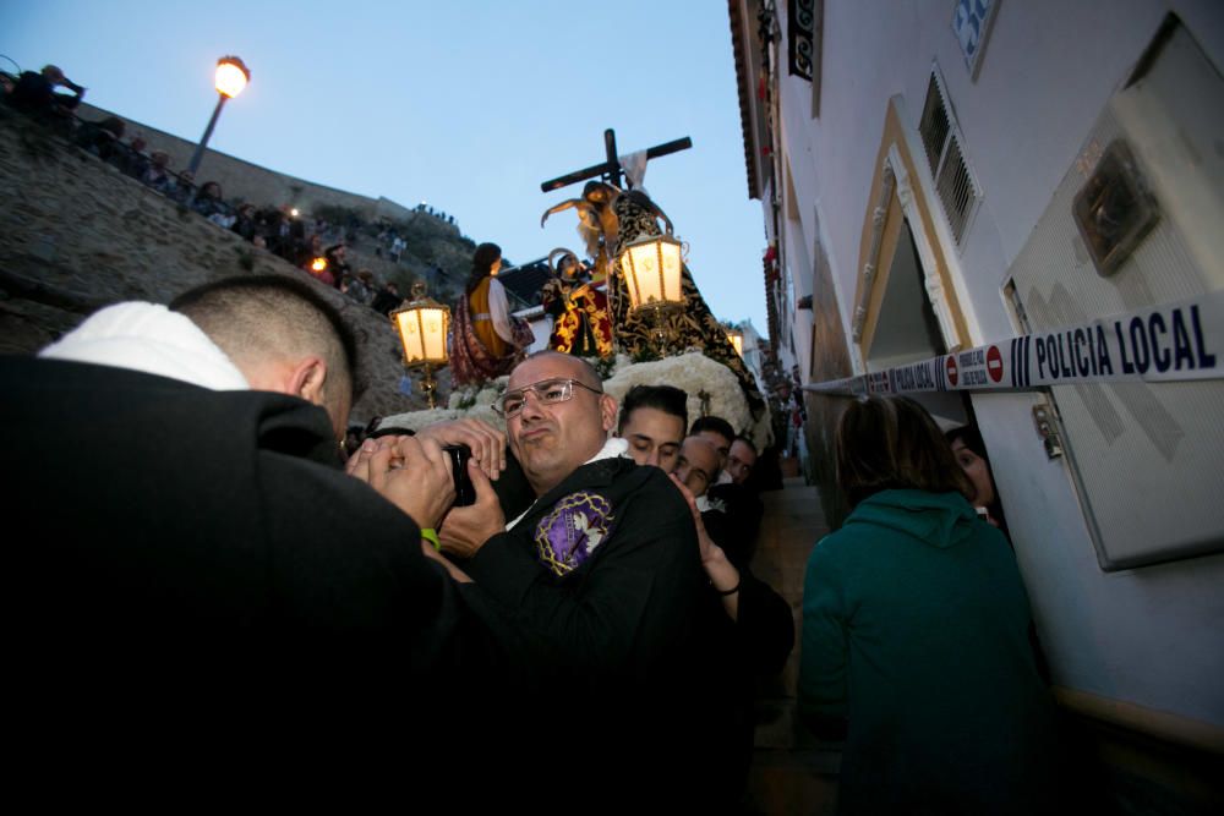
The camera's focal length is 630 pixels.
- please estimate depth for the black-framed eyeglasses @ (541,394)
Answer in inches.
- Depth: 31.1 in.
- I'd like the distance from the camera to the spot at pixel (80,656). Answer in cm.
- About 38.1 cm.
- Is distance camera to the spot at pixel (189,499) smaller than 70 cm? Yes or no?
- yes
